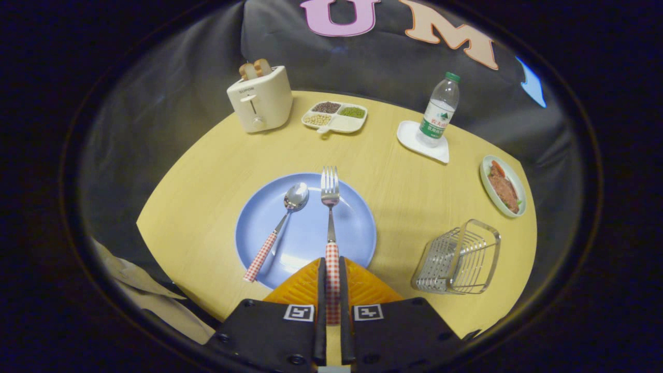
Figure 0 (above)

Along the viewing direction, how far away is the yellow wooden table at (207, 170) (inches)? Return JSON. {"value_in": 13.6}
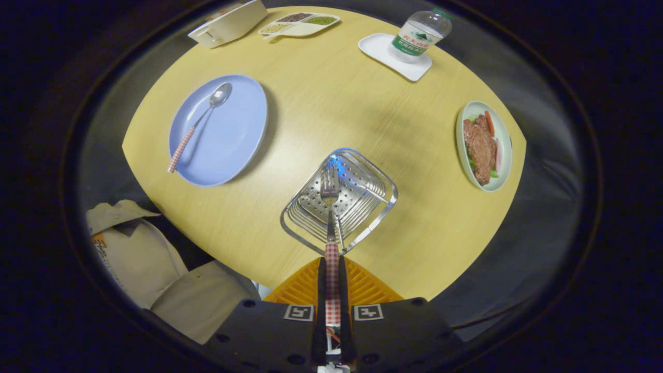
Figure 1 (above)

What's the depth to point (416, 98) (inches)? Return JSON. {"value_in": 8.8}
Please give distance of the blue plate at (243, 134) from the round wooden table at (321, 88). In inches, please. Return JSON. {"value_in": 6.0}
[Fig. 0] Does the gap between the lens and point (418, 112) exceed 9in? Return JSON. {"value": true}
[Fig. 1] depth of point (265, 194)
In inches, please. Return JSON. {"value_in": 10.4}
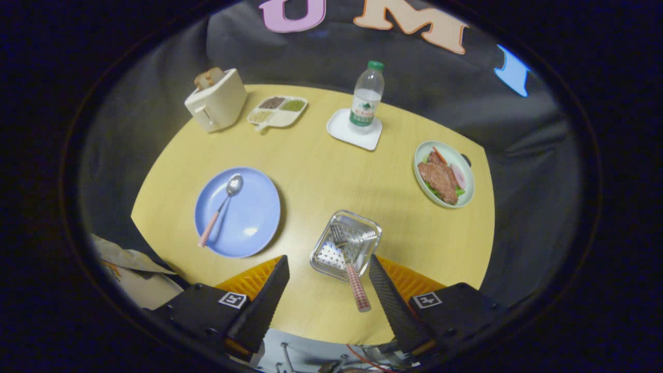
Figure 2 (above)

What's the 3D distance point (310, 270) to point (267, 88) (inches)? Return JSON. {"value_in": 28.0}
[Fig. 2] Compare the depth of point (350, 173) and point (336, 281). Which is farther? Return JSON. {"value": "point (350, 173)"}
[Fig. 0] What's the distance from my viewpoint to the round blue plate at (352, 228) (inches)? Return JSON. {"value_in": 9.8}
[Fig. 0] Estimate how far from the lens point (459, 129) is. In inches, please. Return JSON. {"value_in": 16.5}
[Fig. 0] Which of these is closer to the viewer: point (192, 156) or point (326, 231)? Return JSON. {"value": "point (326, 231)"}
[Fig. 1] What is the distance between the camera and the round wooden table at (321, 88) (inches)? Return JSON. {"value_in": 8.8}
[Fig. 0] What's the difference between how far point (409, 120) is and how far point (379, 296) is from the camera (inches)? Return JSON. {"value_in": 13.7}
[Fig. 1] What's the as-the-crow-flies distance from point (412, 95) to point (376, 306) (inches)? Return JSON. {"value_in": 12.7}
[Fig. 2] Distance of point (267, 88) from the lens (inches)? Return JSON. {"value_in": 19.9}
